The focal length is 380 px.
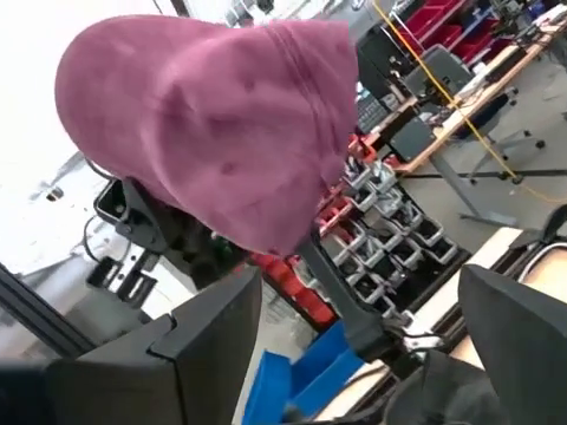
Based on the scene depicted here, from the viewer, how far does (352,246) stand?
91.92 inches

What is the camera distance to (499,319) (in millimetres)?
80

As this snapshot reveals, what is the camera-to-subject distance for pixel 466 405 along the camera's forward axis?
20.60 inches

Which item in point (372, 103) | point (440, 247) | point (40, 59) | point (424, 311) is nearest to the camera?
point (424, 311)

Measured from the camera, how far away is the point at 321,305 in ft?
8.96

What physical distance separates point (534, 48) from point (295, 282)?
218.0cm

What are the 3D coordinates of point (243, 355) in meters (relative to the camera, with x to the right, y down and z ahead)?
(-0.009, 0.034, 0.090)

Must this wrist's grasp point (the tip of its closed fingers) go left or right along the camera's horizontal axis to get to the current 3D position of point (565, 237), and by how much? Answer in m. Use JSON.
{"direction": "right", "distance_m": 0.496}

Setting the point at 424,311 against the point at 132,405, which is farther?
the point at 424,311

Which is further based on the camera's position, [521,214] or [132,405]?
[521,214]

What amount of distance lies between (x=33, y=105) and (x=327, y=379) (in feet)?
10.45

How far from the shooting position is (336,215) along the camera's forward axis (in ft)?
7.61

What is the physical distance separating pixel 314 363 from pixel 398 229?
1082 millimetres

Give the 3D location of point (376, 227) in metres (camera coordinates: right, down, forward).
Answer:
(0.596, 0.095, 2.384)

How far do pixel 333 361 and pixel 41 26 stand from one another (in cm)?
307.0

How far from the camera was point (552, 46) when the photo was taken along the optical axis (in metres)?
2.38

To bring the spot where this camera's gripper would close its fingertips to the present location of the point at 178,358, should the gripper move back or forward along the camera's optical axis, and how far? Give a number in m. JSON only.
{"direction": "back", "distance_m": 0.047}

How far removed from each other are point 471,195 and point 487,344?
9.589 ft

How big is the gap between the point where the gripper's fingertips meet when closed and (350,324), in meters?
0.62

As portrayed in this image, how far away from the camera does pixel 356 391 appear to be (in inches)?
31.16

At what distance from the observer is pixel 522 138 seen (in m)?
3.13

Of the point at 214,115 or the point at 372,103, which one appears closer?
the point at 214,115

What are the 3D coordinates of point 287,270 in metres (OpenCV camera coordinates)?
(0.037, 0.414, 2.701)

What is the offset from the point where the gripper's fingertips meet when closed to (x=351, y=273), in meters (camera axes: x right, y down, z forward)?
(0.409, 0.362, 2.246)

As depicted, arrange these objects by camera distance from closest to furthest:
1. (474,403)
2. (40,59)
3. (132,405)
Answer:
(132,405), (474,403), (40,59)

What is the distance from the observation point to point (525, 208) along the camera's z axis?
2.37 metres

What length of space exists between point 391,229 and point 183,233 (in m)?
2.13
